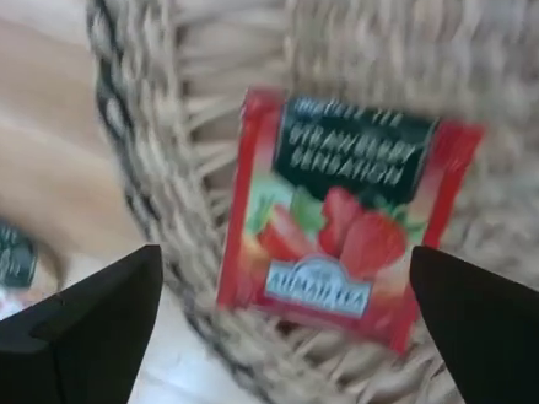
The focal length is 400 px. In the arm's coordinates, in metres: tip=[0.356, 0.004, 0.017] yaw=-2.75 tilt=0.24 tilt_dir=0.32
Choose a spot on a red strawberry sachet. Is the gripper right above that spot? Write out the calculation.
Red strawberry sachet: at (350, 170)
Where the gripper would land: (296, 232)
Gap right in the image ≈ 0.014 m
Gap up in the image ≈ 0.021 m
Image right, in the arm's axes = (cos(yaw), sin(yaw)) = (cos(-2.75), sin(-2.75)) = (-0.924, -0.382)
Image up, in the arm's axes = (-sin(yaw), cos(yaw)) = (0.382, -0.924)
Move = gap right × image right + gap up × image up = 0.014 × (-0.924, -0.382) + 0.021 × (0.382, -0.924) = (-0.005, -0.025) m
Target = tip + move = (0.356, 0.004) + (-0.005, -0.025) = (0.351, -0.021) m
Length of the move = √((-0.005)² + (-0.025)²) = 0.025 m
Lined up (within 0.02 m)? 0.025 ≥ 0.02, so no
